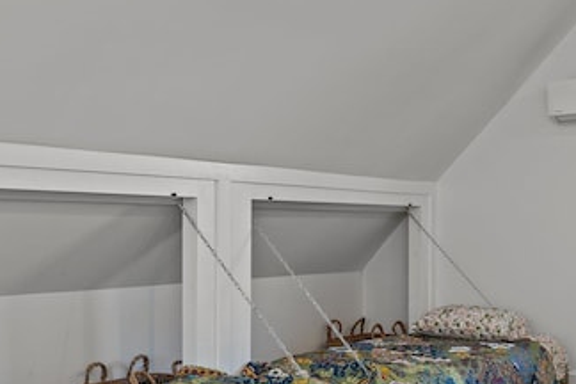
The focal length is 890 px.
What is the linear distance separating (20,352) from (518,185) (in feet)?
9.66

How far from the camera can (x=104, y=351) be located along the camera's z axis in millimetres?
3971

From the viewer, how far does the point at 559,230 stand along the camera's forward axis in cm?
498

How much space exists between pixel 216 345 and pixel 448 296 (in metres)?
2.04

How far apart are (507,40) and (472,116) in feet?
1.99

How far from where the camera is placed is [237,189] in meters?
3.92

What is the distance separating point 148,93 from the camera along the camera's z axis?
3.16 meters

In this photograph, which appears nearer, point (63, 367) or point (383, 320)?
point (63, 367)

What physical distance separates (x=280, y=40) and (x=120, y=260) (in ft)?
4.04

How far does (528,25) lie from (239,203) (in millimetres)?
1839

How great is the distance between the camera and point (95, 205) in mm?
3491

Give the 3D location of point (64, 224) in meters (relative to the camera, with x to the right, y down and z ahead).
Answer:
(-0.85, 0.13, 3.44)

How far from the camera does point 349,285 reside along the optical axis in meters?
5.66

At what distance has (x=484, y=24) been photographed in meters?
4.27

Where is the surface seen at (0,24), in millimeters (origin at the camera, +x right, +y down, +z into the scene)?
(-799, -466, 2538)

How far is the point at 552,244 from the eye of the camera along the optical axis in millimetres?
4998

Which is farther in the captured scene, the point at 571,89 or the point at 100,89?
the point at 571,89

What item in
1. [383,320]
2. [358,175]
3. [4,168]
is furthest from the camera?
[383,320]

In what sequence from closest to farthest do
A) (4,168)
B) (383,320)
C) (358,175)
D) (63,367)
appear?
(4,168) → (63,367) → (358,175) → (383,320)

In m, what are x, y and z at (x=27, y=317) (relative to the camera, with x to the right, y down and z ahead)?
(-1.07, 0.52, 3.67)

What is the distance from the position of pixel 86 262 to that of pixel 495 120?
2.64m

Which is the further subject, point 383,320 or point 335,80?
point 383,320

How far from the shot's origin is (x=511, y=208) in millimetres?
5155
